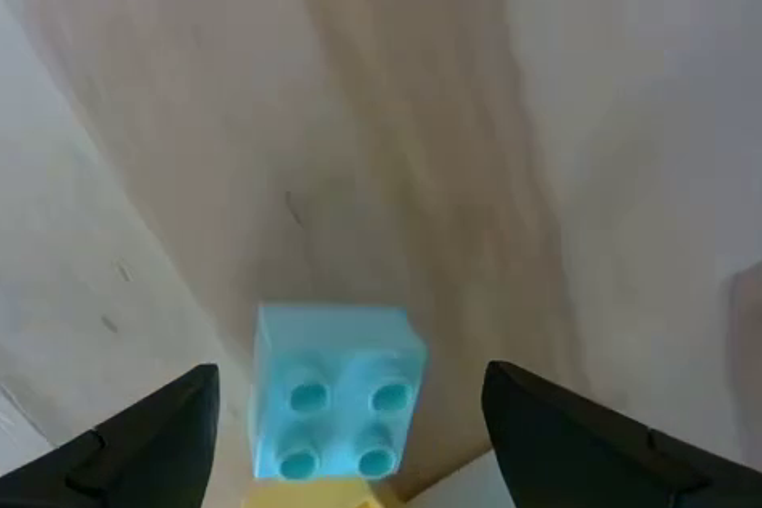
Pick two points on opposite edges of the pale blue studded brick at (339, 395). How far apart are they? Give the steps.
True size ≈ 3.5 cm
Endpoints: (339, 306), (339, 475)
Size in pixels = 475 - 306 = 169 px
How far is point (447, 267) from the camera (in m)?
0.119
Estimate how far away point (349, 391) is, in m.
0.099
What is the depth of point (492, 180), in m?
0.112
